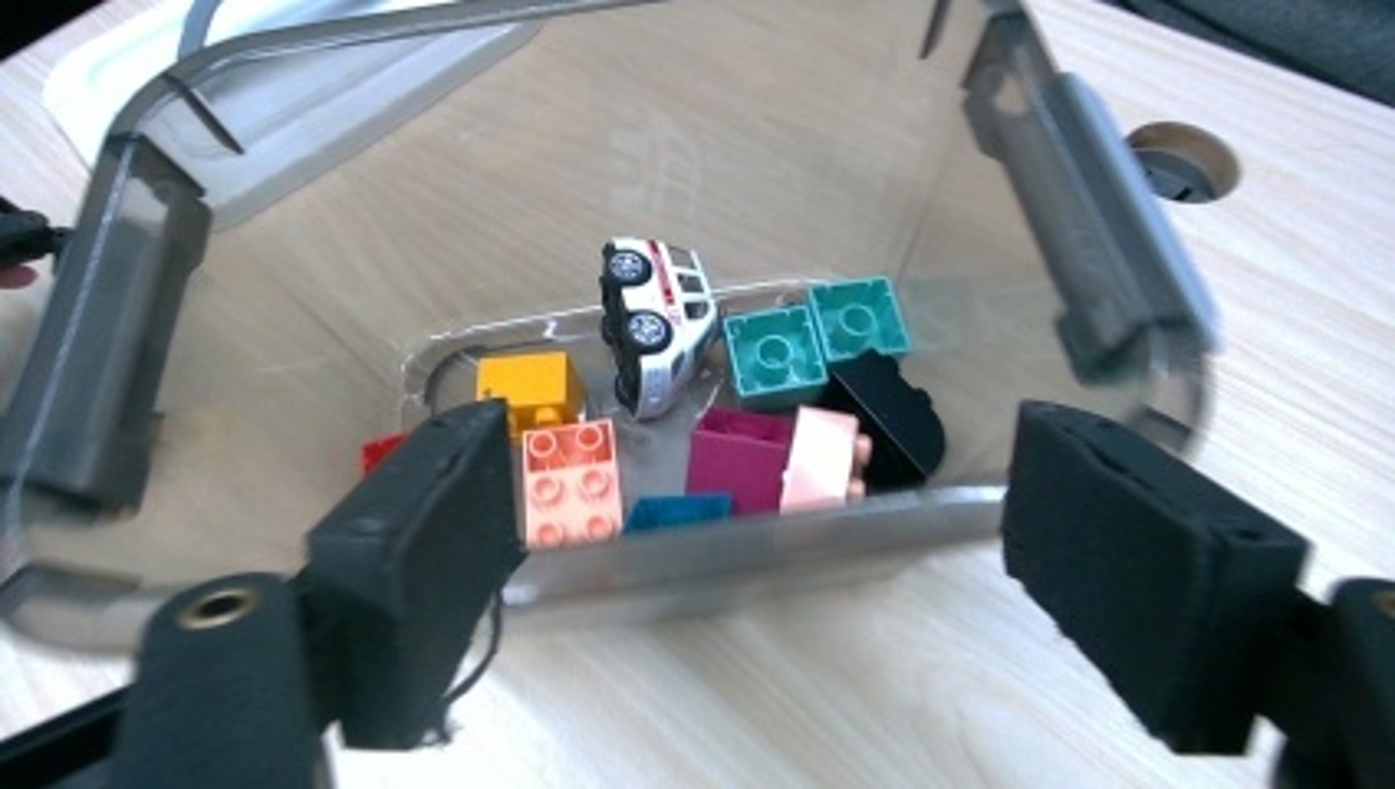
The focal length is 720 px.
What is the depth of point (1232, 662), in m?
0.066
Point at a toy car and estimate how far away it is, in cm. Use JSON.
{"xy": [659, 320], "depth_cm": 24.5}
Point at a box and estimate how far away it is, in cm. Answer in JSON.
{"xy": [834, 139], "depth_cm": 24.2}
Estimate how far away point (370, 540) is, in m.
0.064
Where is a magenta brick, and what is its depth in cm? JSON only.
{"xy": [738, 455], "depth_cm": 23.4}
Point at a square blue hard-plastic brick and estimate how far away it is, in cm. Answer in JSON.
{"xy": [771, 343], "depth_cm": 26.3}
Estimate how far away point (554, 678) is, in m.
0.238
